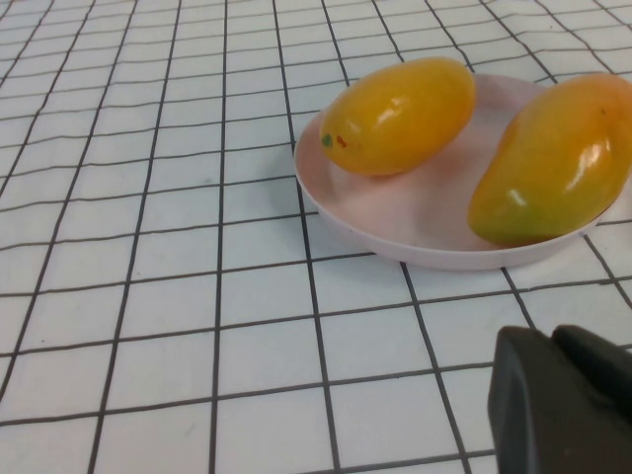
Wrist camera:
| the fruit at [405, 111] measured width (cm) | 5.7 |
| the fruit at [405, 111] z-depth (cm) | 32.0 |
